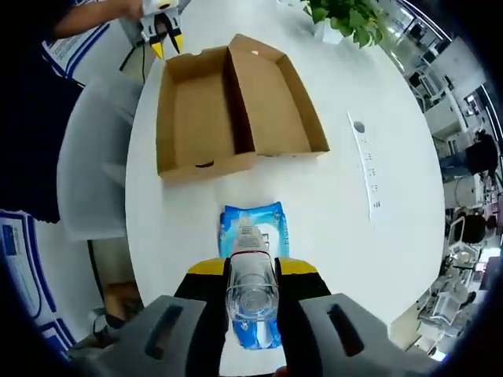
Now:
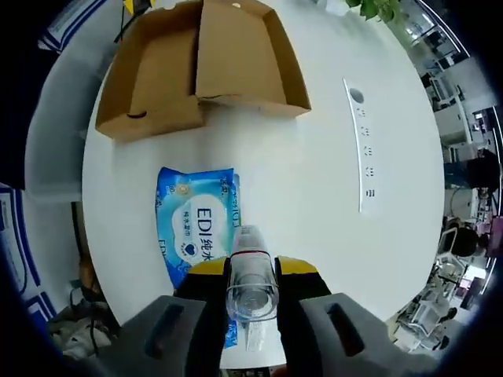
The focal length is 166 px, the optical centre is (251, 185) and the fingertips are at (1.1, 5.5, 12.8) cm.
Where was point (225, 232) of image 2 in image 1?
[279, 251]
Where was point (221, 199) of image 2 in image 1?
[274, 225]
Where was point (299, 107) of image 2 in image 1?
[322, 151]
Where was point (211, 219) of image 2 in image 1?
[269, 241]
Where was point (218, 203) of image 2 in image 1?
[273, 229]
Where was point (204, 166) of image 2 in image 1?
[254, 201]
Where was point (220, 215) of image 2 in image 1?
[274, 238]
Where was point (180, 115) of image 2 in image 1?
[241, 165]
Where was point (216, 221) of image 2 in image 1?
[272, 243]
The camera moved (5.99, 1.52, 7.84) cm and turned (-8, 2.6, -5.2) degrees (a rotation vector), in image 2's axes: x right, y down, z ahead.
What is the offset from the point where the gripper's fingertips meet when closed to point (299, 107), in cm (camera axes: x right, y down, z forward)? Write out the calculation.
Match in image 1: (322, 151)
Lens distortion: too large to triangulate
Estimated depth: about 19.9 cm
Right of the camera: about 6.5 cm
Down from the camera: about -10.4 cm
Offset = (right, down, depth) - fingertips = (6.5, -10.4, 19.9) - (1.1, 5.5, 12.8) = (5.4, -15.9, 7.1) cm
Between the fingers? no
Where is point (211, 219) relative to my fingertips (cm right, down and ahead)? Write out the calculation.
Match in image 1: (269, 241)
Lens distortion: small
With the camera's turn undone = (269, 241) rotated by (8, -2.6, 5.2) degrees = (257, 217)
Disparity in x = 257 - 211 = 46 px
Pixels from centre = 257 - 251 = 6 px
Depth = (focal length * move right - pixels from centre * move ahead) / disparity = (166 * 5.99 - 6 * 7.84) / 46 = (994.34 - 47.04) / 46 = 947.3 / 46 = 20.6 cm
Right of the camera: about -5.1 cm
Down from the camera: about 4.4 cm
Offset = (right, down, depth) - fingertips = (-5.1, 4.4, 20.6) - (1.1, 5.5, 12.8) = (-6.2, -1.1, 7.8) cm
Between the fingers? no
